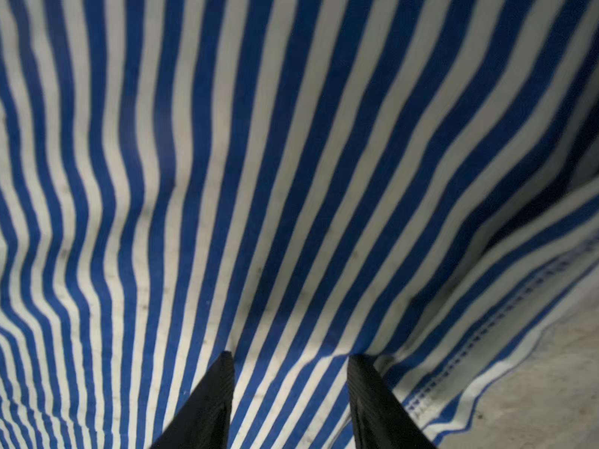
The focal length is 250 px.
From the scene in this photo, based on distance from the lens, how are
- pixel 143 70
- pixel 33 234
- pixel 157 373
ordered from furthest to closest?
pixel 157 373 > pixel 33 234 > pixel 143 70

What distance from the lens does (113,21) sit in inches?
2.41

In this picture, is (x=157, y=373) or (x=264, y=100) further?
(x=157, y=373)

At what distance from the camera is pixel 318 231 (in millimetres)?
84

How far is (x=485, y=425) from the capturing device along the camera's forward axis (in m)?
0.106

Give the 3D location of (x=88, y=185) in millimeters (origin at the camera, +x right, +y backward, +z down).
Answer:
(-70, -80, -12)

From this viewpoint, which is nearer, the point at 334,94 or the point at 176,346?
the point at 334,94

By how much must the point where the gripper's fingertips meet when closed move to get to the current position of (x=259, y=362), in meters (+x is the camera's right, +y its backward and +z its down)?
(-0.012, -0.011, 0.005)

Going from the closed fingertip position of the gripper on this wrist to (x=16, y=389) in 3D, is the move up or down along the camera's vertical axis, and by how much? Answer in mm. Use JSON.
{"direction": "down", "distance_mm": 32}

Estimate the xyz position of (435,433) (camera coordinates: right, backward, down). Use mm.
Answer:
(53, -102, 77)

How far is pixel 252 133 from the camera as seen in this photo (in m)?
0.073

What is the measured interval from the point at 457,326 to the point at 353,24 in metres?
0.091

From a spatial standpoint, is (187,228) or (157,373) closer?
(187,228)

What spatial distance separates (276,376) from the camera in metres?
0.108

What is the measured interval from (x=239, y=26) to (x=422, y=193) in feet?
0.217

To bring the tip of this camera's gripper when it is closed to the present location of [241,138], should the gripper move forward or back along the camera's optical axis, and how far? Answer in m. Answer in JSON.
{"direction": "back", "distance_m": 0.022}

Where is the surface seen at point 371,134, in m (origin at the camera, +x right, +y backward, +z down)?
(0.020, -0.072, -0.024)

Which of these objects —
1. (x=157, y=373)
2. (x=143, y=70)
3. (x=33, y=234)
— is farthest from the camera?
(x=157, y=373)

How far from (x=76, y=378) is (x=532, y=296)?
0.190 metres

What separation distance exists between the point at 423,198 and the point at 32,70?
0.116 metres

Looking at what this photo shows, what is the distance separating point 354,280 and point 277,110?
58 mm

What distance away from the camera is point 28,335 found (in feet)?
0.358

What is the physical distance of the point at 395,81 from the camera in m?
0.066

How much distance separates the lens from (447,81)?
0.066m

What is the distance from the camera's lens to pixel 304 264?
0.089 m

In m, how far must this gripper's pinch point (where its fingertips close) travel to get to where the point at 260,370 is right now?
0.019

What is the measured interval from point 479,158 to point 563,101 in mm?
21
